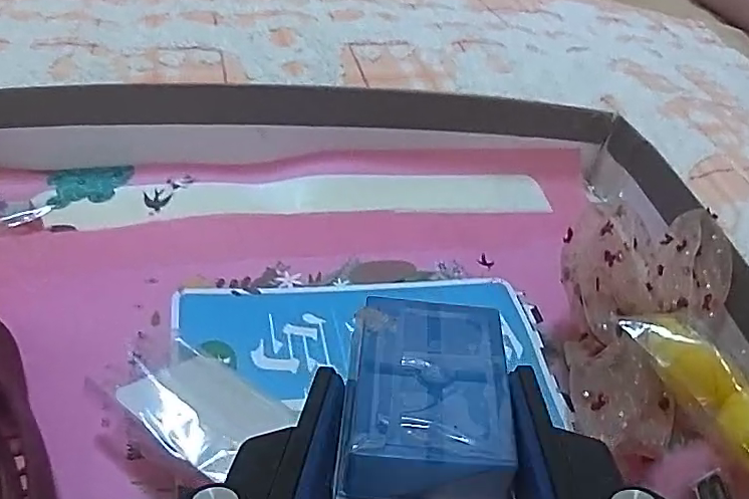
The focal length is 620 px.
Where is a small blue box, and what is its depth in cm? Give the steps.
Location: (430, 440)
Edges: (344, 409), (512, 423)
Size in the image = √((512 − 344)² + (423 − 409)²) = 169 px
Physical size ≈ 2.9 cm
Depth = focal length × physical size ÷ size in the image = 620 × 2.9 ÷ 169 = 10.6 cm
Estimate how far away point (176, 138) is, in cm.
23.8
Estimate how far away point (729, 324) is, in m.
0.219
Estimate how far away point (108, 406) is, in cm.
15.9
